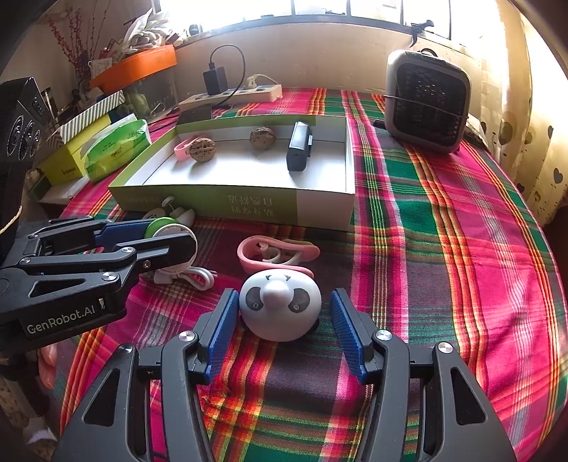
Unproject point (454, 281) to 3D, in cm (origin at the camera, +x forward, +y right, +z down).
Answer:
(11.9, 12.3, 3.1)

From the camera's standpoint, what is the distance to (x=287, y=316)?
105 mm

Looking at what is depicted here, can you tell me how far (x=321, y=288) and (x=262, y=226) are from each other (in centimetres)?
6.7

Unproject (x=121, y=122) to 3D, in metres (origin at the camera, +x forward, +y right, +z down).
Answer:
(0.252, -0.270, -0.194)

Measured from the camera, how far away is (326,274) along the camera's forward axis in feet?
0.449

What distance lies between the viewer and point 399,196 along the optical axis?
177mm

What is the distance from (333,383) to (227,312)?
0.066m

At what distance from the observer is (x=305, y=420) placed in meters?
0.082

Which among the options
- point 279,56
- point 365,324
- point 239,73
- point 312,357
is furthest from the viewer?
point 239,73

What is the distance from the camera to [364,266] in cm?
13.7

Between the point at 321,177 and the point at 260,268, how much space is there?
0.115m

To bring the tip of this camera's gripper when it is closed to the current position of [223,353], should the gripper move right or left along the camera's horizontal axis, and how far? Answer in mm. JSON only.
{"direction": "left", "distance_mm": 26}

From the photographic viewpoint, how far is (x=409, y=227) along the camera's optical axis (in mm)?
152

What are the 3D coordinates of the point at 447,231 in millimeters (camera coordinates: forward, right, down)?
(147, 140, -6)

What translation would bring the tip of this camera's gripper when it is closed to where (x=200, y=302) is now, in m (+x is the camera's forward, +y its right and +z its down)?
(0.002, -0.054, 0.005)

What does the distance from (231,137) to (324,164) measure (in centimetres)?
13.6

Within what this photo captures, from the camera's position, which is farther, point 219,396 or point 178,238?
point 178,238

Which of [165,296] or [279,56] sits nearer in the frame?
[165,296]

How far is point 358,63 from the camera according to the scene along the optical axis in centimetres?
39.6

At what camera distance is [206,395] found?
92 mm

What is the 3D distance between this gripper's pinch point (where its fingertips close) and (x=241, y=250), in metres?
0.039

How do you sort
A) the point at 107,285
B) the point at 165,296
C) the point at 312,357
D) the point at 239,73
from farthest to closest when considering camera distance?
the point at 239,73, the point at 165,296, the point at 312,357, the point at 107,285

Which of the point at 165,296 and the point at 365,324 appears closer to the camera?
the point at 365,324

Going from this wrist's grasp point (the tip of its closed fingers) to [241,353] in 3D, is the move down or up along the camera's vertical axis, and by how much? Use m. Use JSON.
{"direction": "down", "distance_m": 0.028}

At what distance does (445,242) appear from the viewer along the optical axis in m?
0.141

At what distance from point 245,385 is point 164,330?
0.211 feet

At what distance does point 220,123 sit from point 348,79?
40.9cm
